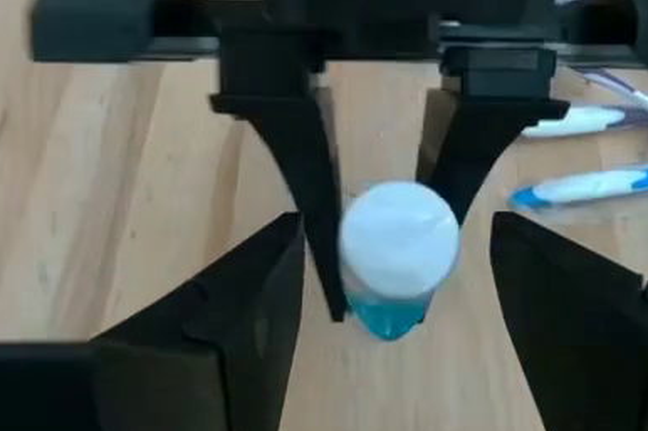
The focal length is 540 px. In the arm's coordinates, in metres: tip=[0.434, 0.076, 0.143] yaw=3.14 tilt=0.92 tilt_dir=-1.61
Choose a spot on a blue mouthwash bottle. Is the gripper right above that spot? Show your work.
Blue mouthwash bottle: pixel (400, 232)
Spot straight below the gripper: (397, 231)
Gap right in the image: about 0.000 m
Gap up in the image: about -0.002 m
Image right, in the arm's axes = (cos(yaw), sin(yaw)) = (cos(3.14), sin(3.14)) = (-1.000, 0.002)
Image up, in the arm's axes = (-sin(yaw), cos(yaw)) = (-0.002, -1.000)
Move = gap right * image right + gap up * image up = 0.000 * (-1.000, 0.002) + (-0.002) * (-0.002, -1.000) = (0.000, 0.002) m
Goal = tip + move = (0.434, 0.076) + (0.000, 0.002) = (0.434, 0.078) m
Length of the move = sqrt(0.000^2 + 0.002^2) = 0.002 m
Lined up (within 0.02 m)? 0.002 < 0.02, so yes
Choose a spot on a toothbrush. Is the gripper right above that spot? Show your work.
Toothbrush: pixel (590, 119)
Spot straight below the gripper: (397, 231)
Gap right in the image: about 0.124 m
Gap up in the image: about 0.117 m
Image right, in the arm's axes = (cos(yaw), sin(yaw)) = (cos(3.14), sin(3.14)) = (-1.000, 0.002)
Image up, in the arm's axes = (-sin(yaw), cos(yaw)) = (-0.002, -1.000)
Move = gap right * image right + gap up * image up = 0.124 * (-1.000, 0.002) + 0.117 * (-0.002, -1.000) = (-0.124, -0.117) m
Goal = tip + move = (0.434, 0.076) + (-0.124, -0.117) = (0.310, -0.041) m
Length of the move = sqrt((-0.124)^2 + (-0.117)^2) = 0.170 m
Lined up (within 0.02 m)? 0.170 >= 0.02, so no
